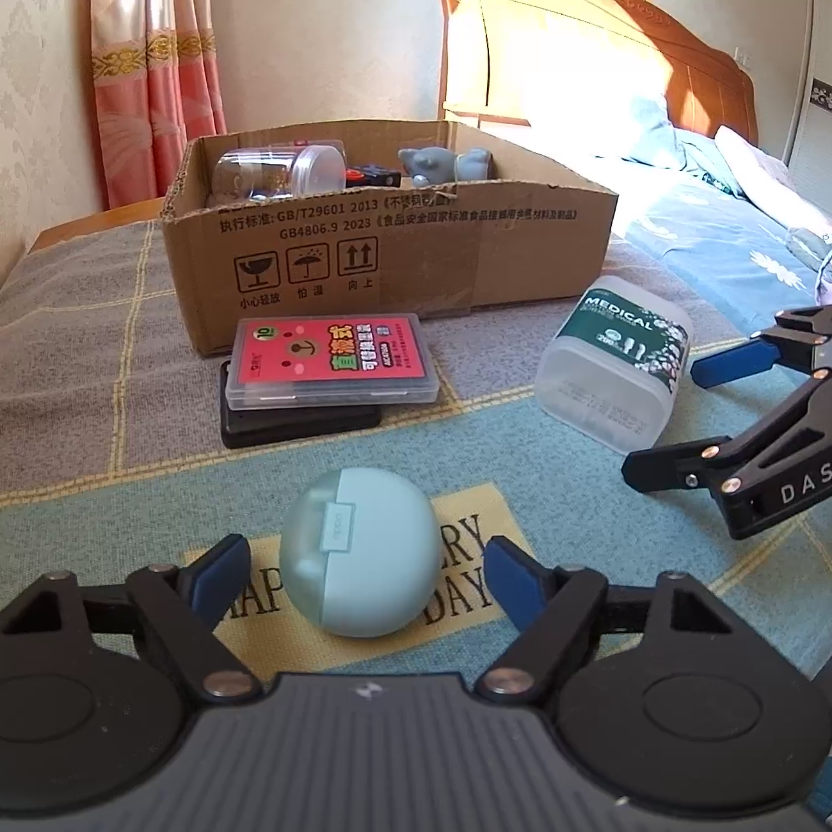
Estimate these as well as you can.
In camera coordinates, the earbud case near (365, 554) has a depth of 138 millimetres.
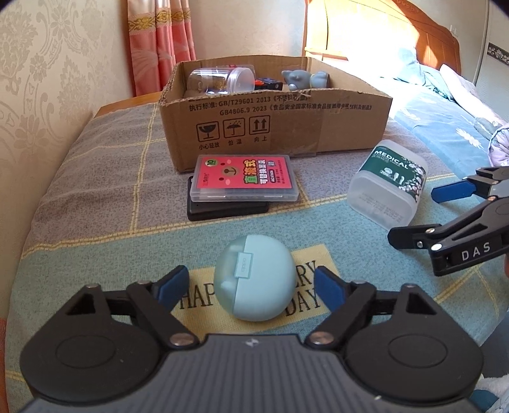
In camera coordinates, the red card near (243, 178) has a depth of 197 millimetres.
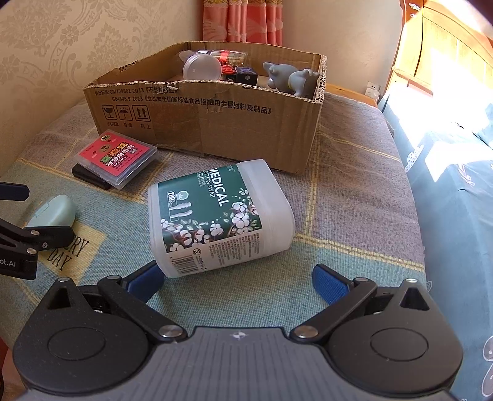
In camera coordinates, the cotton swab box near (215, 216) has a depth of 129 millimetres.
